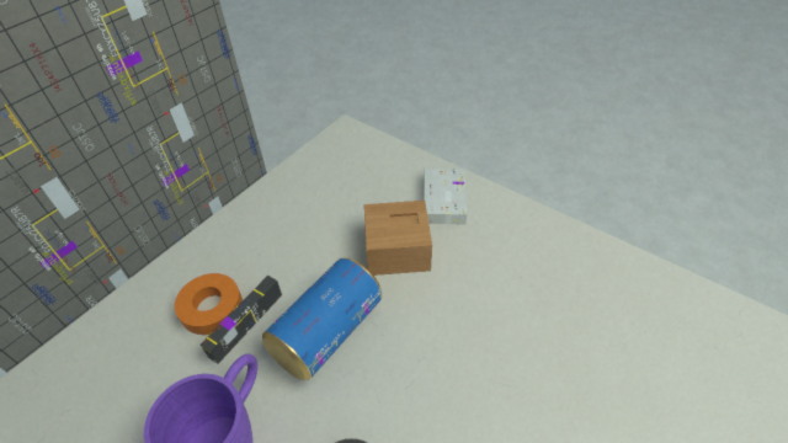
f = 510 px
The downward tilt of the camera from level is 48 deg.
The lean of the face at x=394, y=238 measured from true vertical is 90 deg.
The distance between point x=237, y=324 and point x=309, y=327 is 9.5 centimetres.
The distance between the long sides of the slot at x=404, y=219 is 1.8 centimetres.
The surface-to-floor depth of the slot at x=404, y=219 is 0.4 centimetres.
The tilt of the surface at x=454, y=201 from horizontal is 0 deg.
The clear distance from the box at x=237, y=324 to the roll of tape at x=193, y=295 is 0.8 centimetres.
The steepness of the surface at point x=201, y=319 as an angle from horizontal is 2 deg.
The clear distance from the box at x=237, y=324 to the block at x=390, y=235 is 10.4 centimetres.
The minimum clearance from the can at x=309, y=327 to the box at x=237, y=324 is 3.8 centimetres.
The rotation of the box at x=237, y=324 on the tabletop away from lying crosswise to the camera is 57 deg.
